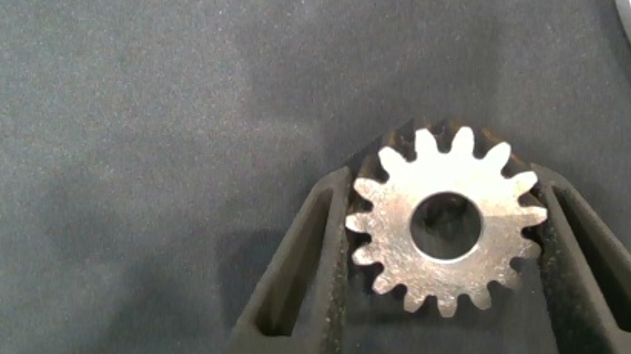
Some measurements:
Which is nearer to us in this shot, the spot at [223, 290] or the smaller gear at [441, 229]?
A) the spot at [223, 290] B) the smaller gear at [441, 229]
-> B) the smaller gear at [441, 229]
Which is nearer to us in this shot, the spot at [495, 51] or the spot at [624, 293]?
A) the spot at [495, 51] B) the spot at [624, 293]
-> B) the spot at [624, 293]
Which is nearer to us in this shot, the spot at [289, 101] or the spot at [66, 304]?
A) the spot at [66, 304] B) the spot at [289, 101]
-> B) the spot at [289, 101]
camera to the spot at [62, 43] distance pls
A) 133 mm B) 287 mm C) 620 mm D) 1342 mm
-> A) 133 mm
How far into the scene is the spot at [579, 132], counting from the camera?
A) 57 mm B) 113 mm
-> B) 113 mm
Estimate how far the smaller gear at [441, 229] lies from the spot at [66, 304] in the physical scene.
A) 108 mm B) 182 mm
-> A) 108 mm
